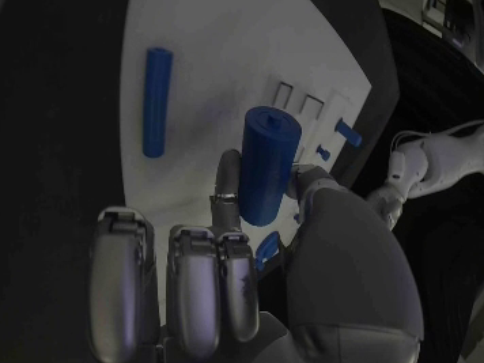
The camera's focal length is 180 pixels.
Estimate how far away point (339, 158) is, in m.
0.377
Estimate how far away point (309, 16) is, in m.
0.131
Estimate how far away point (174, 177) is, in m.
0.139
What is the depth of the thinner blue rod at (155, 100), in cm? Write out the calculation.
Real size ≈ 5.2 cm
Edges: (150, 158), (160, 48)
Size in the image = √((160 − 150)² + (158 − 48)²) = 110 px
Distance from the camera = focal length × real size ÷ size in the image = 180 × 5.2 ÷ 110 = 8.5 cm
